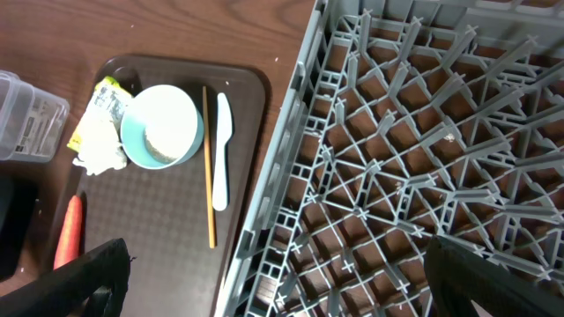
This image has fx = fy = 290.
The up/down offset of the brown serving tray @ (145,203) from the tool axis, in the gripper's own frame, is 174 millimeters down.
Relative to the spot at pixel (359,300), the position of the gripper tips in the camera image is higher.
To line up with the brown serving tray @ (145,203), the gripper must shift left.
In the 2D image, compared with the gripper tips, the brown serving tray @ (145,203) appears higher.
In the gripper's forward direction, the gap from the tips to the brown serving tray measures 291 millimeters.
